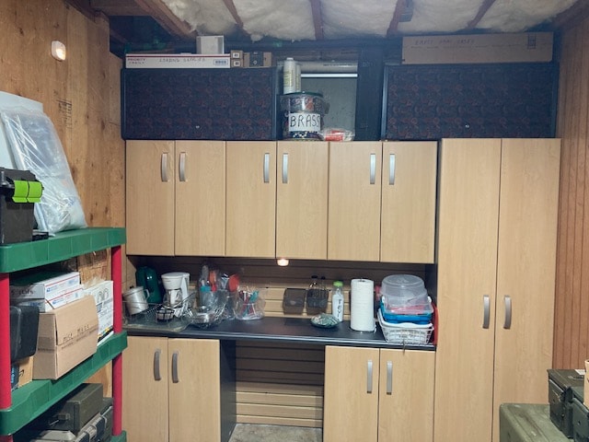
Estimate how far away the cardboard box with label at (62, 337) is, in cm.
147.9
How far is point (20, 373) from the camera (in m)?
1.40
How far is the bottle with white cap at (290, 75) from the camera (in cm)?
270.1
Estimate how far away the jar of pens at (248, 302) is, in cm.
287.5
